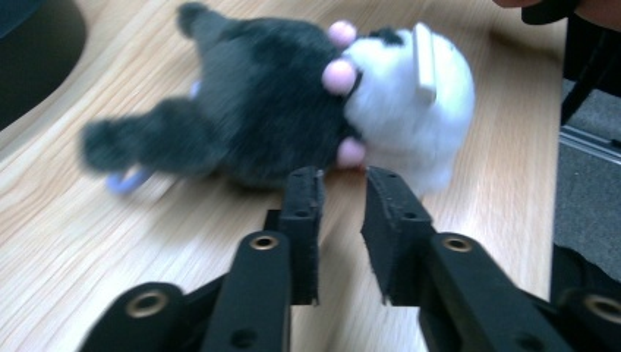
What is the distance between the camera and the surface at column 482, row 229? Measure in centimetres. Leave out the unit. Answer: 12.7
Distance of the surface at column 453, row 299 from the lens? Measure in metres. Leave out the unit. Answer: 0.057
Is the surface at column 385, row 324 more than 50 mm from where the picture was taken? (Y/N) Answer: Y
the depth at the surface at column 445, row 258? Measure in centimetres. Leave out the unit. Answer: 6.3
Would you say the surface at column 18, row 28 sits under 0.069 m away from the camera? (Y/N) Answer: N
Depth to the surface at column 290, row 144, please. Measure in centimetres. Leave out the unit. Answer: 9.2
